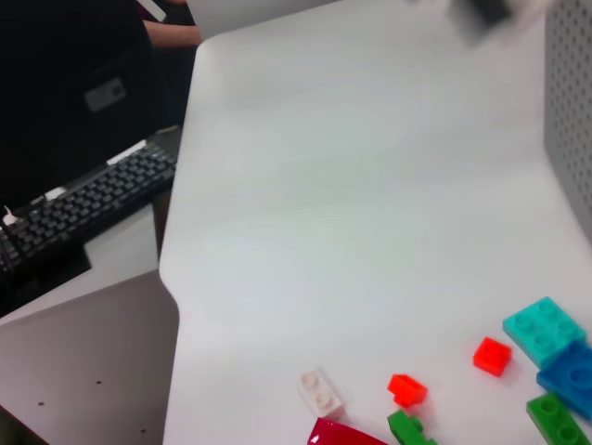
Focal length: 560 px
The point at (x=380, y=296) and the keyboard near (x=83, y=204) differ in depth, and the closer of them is the point at (x=380, y=296).
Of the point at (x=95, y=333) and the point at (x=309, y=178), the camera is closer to the point at (x=309, y=178).
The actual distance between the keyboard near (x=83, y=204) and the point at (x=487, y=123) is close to 640 mm.
